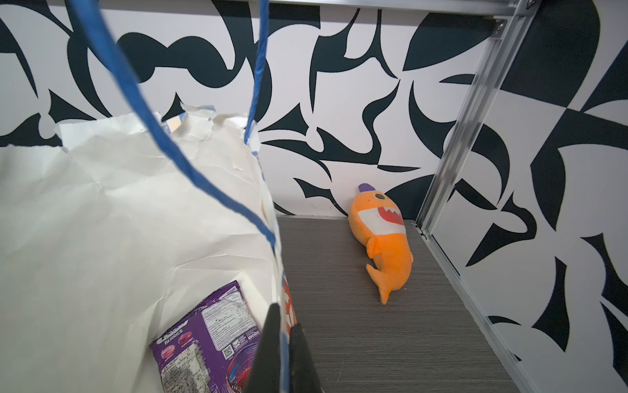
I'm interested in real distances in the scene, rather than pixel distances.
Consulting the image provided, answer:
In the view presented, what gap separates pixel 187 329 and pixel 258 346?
267mm

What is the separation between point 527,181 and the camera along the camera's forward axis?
1.331 feet

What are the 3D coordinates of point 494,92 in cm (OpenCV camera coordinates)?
(34.0, -18.3, 47.3)

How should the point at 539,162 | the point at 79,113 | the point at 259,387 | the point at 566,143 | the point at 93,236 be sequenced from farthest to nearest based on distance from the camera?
the point at 79,113
the point at 539,162
the point at 566,143
the point at 93,236
the point at 259,387

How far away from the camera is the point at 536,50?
0.404 meters

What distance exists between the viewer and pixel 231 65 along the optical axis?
436 millimetres

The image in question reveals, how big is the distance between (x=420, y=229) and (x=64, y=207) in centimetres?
64.9

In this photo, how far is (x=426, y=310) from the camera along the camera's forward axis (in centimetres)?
40.3

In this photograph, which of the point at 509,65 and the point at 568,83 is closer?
the point at 568,83

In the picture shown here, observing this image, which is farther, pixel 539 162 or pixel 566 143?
pixel 539 162

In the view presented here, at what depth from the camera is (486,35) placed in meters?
0.456

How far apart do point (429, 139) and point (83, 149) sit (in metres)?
0.587

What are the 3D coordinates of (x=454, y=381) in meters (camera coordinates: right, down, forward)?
(0.186, 0.230, 0.319)

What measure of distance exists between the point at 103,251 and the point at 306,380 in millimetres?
228

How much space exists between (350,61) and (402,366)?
18.88 inches

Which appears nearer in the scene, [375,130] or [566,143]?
[566,143]

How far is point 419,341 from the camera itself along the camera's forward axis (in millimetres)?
356

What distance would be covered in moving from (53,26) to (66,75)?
0.240 ft

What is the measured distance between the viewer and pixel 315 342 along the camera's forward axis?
1.102ft

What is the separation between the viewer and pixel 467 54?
0.470 metres

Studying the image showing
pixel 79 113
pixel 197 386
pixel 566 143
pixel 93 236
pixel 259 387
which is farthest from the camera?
pixel 79 113

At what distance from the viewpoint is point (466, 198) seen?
1.731ft

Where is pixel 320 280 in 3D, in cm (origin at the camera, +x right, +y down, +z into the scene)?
(1.1, 14.6, 42.8)
